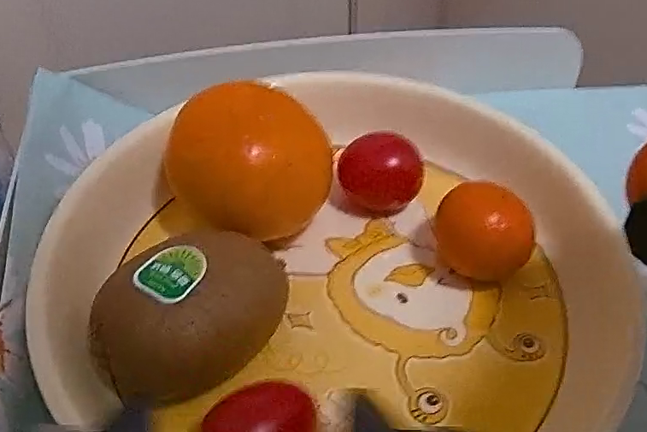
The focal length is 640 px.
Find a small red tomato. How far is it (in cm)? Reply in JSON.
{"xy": [380, 171], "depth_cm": 23.1}
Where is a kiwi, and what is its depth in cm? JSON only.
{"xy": [188, 315], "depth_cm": 17.7}
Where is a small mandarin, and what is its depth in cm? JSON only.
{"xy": [483, 229], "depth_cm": 20.2}
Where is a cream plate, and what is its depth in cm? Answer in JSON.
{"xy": [595, 216], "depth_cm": 20.2}
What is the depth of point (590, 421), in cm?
15.4
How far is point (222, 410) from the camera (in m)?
0.17
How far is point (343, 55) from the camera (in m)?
0.28
